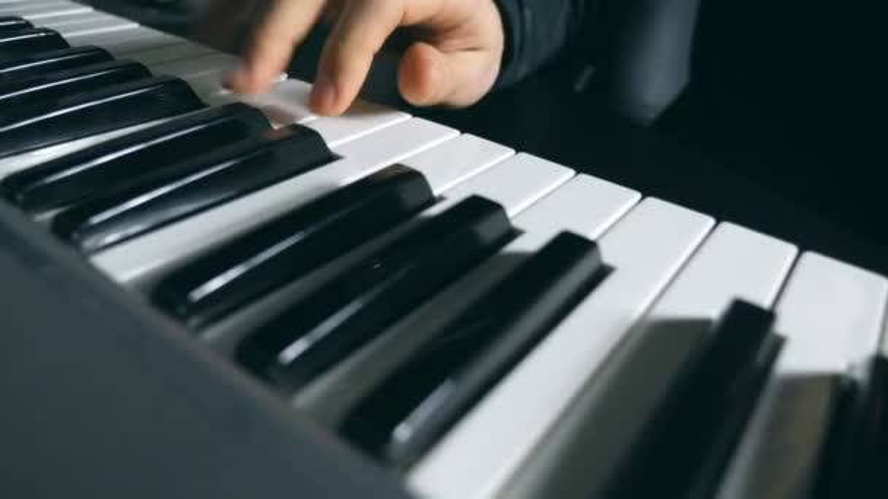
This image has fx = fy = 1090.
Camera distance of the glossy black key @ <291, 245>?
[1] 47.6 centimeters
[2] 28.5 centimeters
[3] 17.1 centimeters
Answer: 2
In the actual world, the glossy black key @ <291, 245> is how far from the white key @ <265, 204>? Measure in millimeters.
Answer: 31 millimeters
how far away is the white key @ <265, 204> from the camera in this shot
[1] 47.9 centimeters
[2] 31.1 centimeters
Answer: 2
